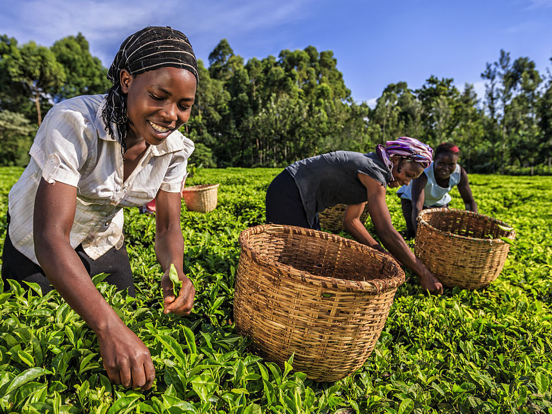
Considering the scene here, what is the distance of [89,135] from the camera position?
4.21 feet

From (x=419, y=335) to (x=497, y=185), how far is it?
14457 millimetres

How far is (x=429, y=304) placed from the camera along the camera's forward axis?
2712 millimetres

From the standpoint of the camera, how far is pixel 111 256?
6.31 ft

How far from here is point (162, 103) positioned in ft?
4.13

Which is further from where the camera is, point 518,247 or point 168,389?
point 518,247

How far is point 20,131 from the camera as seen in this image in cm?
2617

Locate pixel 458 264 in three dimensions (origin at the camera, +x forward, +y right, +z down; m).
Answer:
(2.94, 1.51, 0.48)

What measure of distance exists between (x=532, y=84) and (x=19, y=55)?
4954 centimetres

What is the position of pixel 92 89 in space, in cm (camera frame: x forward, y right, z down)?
(3709, -2090, -1331)

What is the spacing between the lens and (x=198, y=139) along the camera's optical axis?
104 feet

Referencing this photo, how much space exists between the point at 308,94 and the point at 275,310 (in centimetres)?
4623

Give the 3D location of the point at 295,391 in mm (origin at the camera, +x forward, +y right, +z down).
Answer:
(1161, 62, 630)

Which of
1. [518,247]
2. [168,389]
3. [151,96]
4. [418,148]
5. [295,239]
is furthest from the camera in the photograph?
[518,247]

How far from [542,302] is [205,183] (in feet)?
31.3

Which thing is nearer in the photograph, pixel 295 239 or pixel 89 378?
pixel 89 378

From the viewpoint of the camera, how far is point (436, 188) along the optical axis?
455cm

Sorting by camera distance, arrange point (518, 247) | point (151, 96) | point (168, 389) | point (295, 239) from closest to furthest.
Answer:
point (168, 389), point (151, 96), point (295, 239), point (518, 247)

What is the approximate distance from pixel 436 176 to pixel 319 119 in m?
28.5

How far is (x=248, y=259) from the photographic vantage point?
5.30ft

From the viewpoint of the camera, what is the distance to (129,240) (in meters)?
3.71

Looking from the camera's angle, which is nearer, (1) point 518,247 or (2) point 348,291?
(2) point 348,291

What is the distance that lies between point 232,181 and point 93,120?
447 inches
